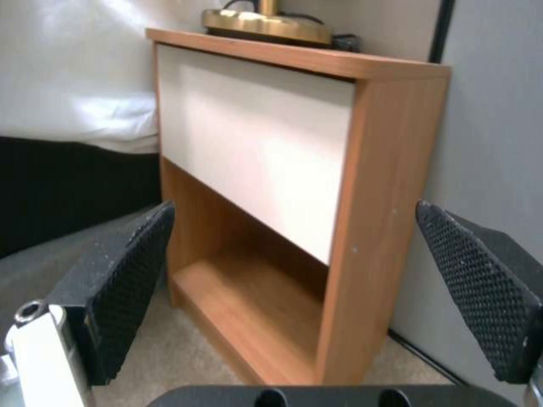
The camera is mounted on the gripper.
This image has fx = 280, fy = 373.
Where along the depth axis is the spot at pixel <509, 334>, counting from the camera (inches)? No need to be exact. From the viewpoint of this photo, the spot at pixel <509, 334> is 3 inches away.
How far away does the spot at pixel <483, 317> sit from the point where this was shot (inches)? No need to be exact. The depth of the spot at pixel <483, 317> is 3 inches.
